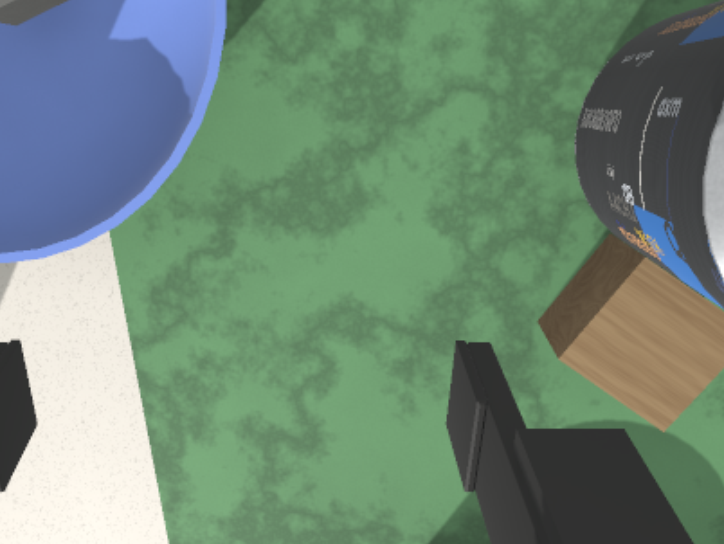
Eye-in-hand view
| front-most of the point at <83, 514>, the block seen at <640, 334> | The block seen at <640, 334>. |
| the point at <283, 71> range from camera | 9.1 in. |
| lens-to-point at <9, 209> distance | 8.9 in. |
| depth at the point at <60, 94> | 9.1 in. |
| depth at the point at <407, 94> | 9.0 in. |
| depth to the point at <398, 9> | 8.8 in. |
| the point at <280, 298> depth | 9.7 in. |
